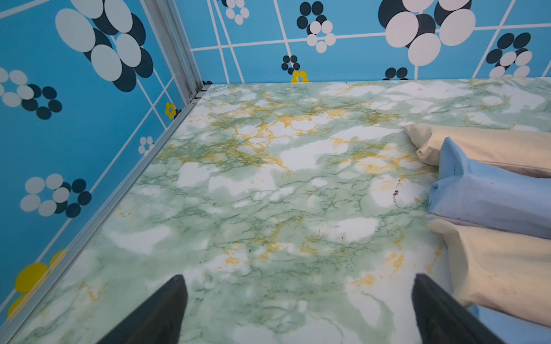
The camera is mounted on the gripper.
Relative to the camera, the point at (143, 203) sits at a depth of 29.2 centimeters.
Measured point to point, the point at (504, 288) and the point at (46, 140) are 44.3 centimeters apart.
Looking through the camera, the point at (374, 267) is about 20.0 centimeters away.
Between the point at (504, 288) and the point at (46, 140), the one that lies farther from the camera is the point at (46, 140).
Between the point at (498, 241) and the point at (374, 267), the distance is 9.2 centimeters.
The point at (498, 241) lies at roughly 16.1 centimeters from the camera.
